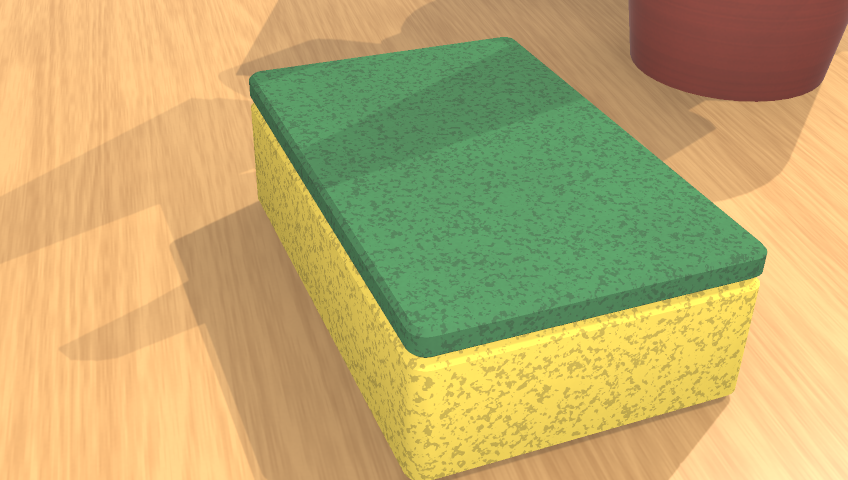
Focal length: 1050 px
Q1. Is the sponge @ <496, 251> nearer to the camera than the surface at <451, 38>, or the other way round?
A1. The sponge @ <496, 251>

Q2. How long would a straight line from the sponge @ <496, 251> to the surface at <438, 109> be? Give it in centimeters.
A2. 5.7 centimetres

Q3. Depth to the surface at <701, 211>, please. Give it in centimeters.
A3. 19.9 centimetres

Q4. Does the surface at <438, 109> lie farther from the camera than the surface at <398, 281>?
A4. Yes

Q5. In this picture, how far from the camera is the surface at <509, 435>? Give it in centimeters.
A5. 18.6 centimetres

